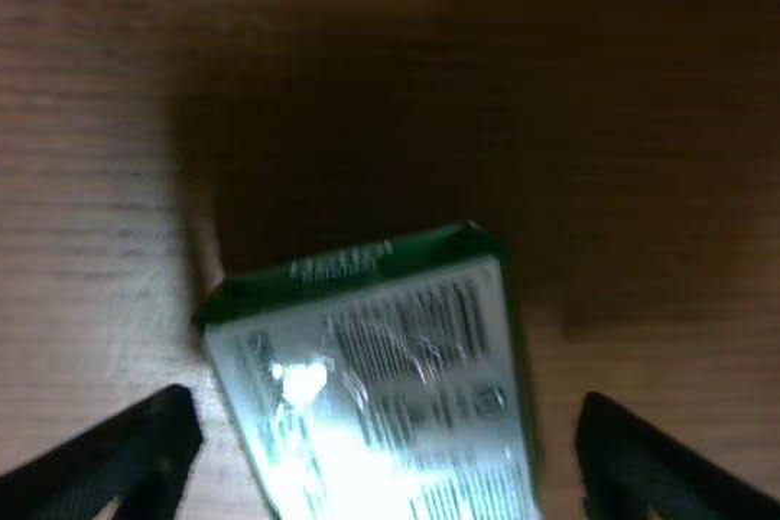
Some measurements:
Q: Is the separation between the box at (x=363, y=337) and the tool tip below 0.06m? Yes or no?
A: Yes
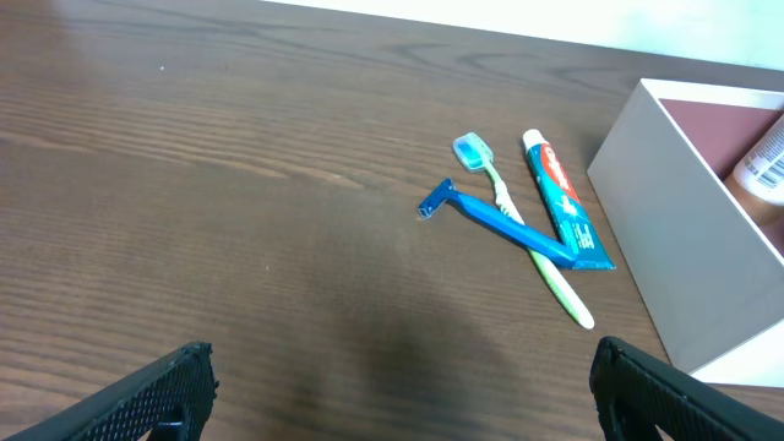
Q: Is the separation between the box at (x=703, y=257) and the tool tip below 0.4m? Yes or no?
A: Yes
